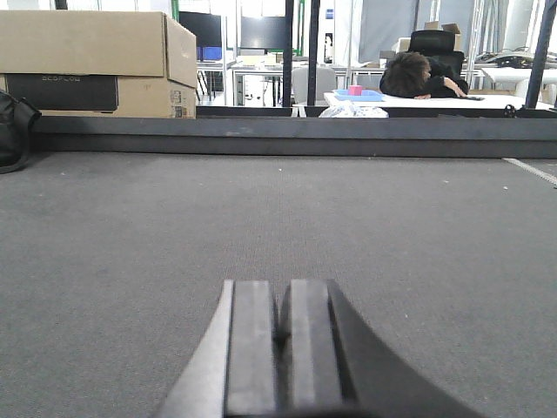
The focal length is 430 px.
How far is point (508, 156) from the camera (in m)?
0.91
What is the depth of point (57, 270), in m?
0.46
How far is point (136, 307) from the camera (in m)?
0.40
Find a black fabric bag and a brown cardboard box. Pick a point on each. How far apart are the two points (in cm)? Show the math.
Black fabric bag: at (18, 113), depth ≈ 79.5 cm
Brown cardboard box: at (130, 57), depth ≈ 89.4 cm
Gap in the image plane ≈ 21.9 cm
Depth gap = 89.4 - 79.5 = 9.9 cm
Distance = sqrt(gap in the image plane^2 + depth gap^2) = sqrt(21.9^2 + 9.9^2) = 24.0 cm
